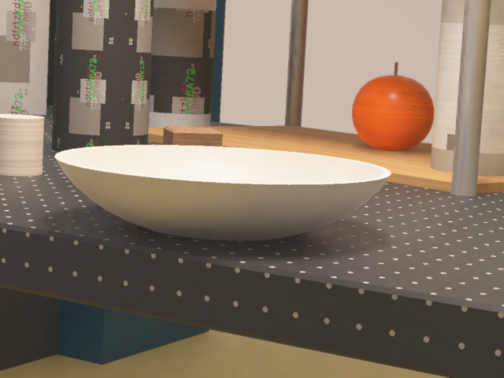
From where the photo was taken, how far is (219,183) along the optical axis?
1.692 feet

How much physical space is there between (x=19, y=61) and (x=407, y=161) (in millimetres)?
471

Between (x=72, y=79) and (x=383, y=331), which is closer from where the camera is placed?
(x=383, y=331)

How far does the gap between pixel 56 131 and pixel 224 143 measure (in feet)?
0.530

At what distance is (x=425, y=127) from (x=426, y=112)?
0.49 inches

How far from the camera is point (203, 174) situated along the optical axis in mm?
659

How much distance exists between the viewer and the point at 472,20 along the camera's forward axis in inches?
29.98

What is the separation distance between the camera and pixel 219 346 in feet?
10.875

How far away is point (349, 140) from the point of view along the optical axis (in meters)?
1.065

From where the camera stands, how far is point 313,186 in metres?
0.527

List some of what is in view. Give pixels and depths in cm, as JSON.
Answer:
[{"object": "cylinder", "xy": [21, 145], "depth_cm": 75.2}]

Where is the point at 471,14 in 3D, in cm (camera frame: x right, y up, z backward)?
(13.3, 10.5, -76.1)

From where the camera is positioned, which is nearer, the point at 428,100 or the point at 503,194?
the point at 503,194

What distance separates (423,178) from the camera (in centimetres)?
80.6

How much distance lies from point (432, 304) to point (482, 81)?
32.9cm

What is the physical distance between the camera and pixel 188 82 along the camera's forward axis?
45.11 inches

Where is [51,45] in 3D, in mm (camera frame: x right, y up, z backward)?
(-477, 342, -3001)

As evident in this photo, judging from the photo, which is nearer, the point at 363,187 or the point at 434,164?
the point at 363,187
